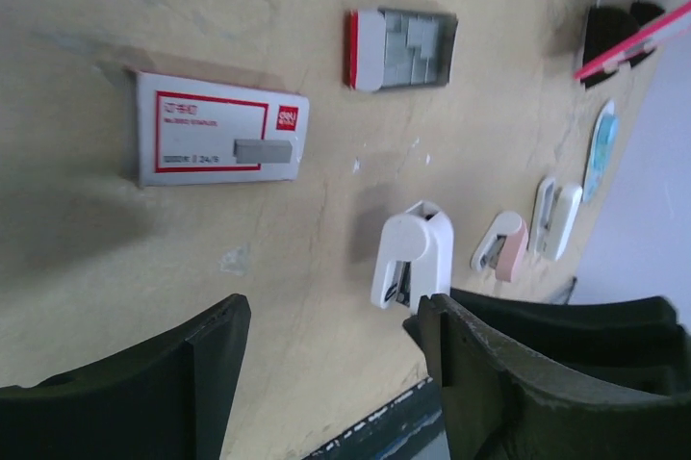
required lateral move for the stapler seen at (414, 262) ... Right.
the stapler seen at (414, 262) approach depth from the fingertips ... 52 mm.
